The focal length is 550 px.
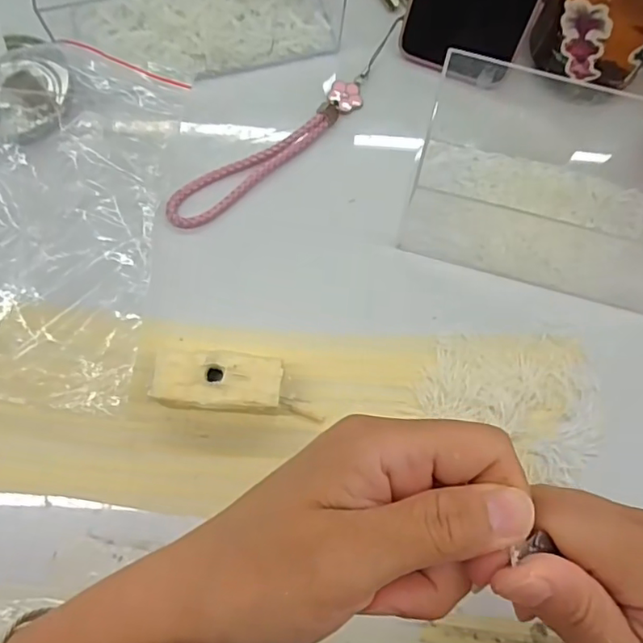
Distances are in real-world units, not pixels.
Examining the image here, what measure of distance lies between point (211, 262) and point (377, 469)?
0.193 meters

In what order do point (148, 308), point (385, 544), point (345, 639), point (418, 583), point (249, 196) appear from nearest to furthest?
point (385, 544) < point (418, 583) < point (345, 639) < point (148, 308) < point (249, 196)

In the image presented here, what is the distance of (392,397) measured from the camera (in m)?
0.309

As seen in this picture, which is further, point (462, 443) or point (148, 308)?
point (148, 308)

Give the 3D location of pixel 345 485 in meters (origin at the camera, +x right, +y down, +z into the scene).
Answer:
(0.007, 0.051, 0.171)

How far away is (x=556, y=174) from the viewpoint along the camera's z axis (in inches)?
13.66

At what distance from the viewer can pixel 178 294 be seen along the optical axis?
0.315 meters

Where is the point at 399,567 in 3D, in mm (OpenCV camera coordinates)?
(23, 71, 160)

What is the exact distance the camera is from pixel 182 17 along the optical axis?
14.36 inches

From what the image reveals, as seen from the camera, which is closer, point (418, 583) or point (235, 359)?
point (418, 583)

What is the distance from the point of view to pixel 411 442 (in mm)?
177

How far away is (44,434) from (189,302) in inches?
4.05

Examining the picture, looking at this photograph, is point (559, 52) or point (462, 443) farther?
point (559, 52)

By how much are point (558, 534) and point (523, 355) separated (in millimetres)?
146

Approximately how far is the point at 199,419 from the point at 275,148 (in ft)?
0.574

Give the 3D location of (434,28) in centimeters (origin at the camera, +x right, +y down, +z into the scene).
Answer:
(8.9, -23.1, 43.5)

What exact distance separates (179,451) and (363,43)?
0.974 feet

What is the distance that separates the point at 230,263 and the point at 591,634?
250 millimetres

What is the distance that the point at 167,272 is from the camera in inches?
12.45

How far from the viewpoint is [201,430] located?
0.299 metres

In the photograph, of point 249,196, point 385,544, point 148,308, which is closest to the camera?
point 385,544

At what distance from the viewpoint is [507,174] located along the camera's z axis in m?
0.347

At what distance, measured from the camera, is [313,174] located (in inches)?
13.70
